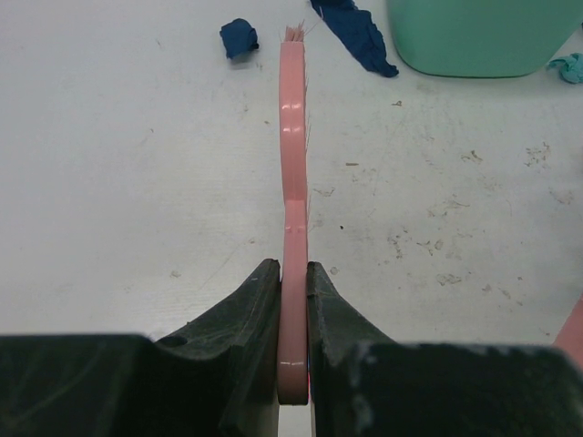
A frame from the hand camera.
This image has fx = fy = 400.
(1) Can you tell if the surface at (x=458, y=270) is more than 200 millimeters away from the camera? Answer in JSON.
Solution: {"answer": true}
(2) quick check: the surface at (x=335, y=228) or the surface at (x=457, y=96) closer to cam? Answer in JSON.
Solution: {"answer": "surface at (x=335, y=228)"}
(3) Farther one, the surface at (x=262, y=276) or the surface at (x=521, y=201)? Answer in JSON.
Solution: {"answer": "surface at (x=521, y=201)"}
